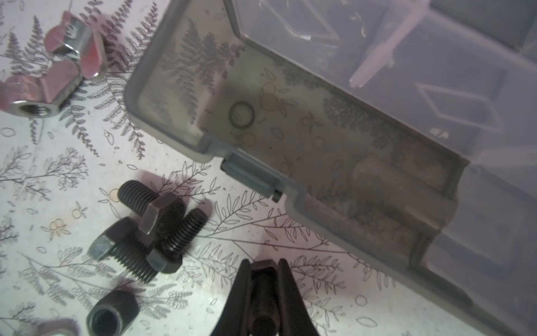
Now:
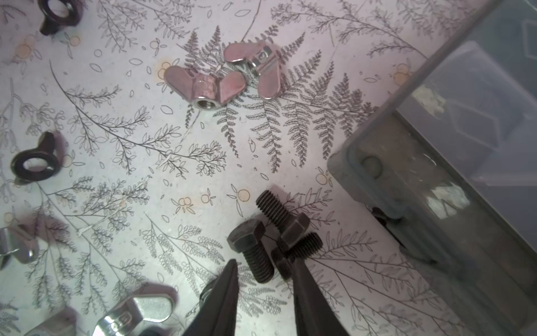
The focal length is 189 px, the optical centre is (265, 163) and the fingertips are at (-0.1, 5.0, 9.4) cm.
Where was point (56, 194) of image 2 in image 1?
out of view
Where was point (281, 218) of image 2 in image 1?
[141, 206]
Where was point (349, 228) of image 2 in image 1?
[237, 190]
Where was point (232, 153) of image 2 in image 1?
[90, 154]
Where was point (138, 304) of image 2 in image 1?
out of view
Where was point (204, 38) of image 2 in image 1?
[24, 36]
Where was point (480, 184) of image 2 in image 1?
[356, 88]
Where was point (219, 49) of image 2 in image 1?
[43, 42]
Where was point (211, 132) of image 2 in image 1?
[62, 139]
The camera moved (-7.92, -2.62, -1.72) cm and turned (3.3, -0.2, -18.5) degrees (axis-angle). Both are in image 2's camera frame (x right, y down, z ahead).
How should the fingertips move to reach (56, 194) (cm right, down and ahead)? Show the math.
In image 1: out of view, so can't triangulate
Depth ≈ 13.8 cm
Right of the camera ≈ -15.3 cm
Down from the camera ≈ 2.1 cm
Offset = (right, down, depth) - fingertips = (-15.3, 2.1, 13.8) - (-0.1, 5.0, 9.4) = (-15.2, -2.9, 4.4) cm
Would the fingertips close on that exact spot? no
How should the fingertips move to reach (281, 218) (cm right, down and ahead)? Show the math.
In image 1: (141, 206)
Lens distortion: small
With the camera's turn undone = (141, 206) rotated by (-3.3, 0.2, 18.5) degrees = (132, 175)
Disparity in x = 132 - 281 = -149 px
Pixels from centre = 132 - 265 = -133 px
Depth = (focal length · move right - pixels from centre · move ahead) / disparity = (189 · (-7.92) - (-133) · (-1.72)) / (-149) = (-1496.88 - 228.76) / (-149) = -1725.64 / (-149) = 11.6 cm
Right of the camera ≈ 1.0 cm
Down from the camera ≈ 3.2 cm
Offset = (right, down, depth) - fingertips = (1.0, 3.2, 11.6) - (-0.1, 5.0, 9.4) = (1.1, -1.8, 2.2) cm
Would the fingertips close on that exact spot? no
